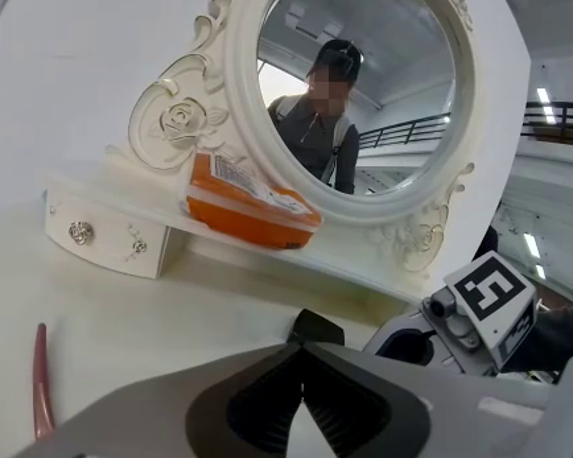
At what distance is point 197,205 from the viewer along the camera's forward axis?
0.544 ft

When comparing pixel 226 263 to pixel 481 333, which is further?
pixel 226 263

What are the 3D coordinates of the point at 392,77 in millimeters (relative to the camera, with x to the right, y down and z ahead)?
(2235, -3413, 3514)

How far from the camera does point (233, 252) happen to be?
0.328 meters

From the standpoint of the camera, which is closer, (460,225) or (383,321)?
(383,321)

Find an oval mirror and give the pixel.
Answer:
(355,71)

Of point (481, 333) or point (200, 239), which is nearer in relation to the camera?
point (481, 333)

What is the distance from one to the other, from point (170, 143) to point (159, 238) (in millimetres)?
153

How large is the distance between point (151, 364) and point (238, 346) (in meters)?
0.082

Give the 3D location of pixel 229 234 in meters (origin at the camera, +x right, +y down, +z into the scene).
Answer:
(-0.056, 0.005, 0.194)

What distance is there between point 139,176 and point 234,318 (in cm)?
25.0

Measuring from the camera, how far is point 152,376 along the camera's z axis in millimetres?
109

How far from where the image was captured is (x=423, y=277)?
425 millimetres

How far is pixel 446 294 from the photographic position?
6.13 inches

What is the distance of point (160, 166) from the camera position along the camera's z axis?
0.889 feet

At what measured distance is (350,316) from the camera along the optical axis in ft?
1.072

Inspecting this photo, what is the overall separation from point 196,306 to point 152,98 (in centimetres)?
29.8

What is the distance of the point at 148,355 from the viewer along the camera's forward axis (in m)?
0.123
